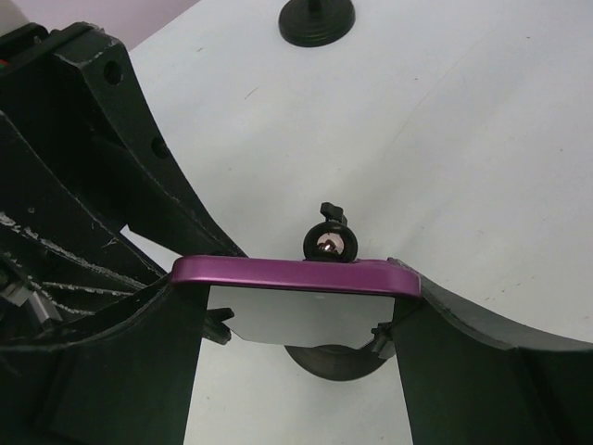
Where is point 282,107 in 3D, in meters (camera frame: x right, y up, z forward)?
(-0.024, 0.153, 0.469)

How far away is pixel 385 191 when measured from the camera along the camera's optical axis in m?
0.390

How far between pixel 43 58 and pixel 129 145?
3.6 cm

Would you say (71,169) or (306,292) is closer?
(306,292)

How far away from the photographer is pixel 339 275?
0.103m

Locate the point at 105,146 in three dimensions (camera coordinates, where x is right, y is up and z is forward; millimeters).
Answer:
(-73, 30, 135)

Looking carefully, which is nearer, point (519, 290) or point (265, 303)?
point (265, 303)

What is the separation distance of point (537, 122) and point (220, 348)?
41.2 cm

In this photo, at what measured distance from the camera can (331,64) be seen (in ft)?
1.602

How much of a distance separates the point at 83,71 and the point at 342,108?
369 mm

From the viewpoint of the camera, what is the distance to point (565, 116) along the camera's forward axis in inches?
15.44

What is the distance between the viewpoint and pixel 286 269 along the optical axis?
0.331ft

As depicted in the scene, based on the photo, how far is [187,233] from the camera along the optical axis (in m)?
0.164

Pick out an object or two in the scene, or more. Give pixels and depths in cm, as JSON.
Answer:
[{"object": "phone", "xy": [296, 275], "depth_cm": 10.1}]

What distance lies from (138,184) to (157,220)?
0.021 metres

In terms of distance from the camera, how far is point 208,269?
0.343 feet

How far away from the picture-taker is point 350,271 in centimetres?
10.4

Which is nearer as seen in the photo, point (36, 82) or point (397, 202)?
point (36, 82)
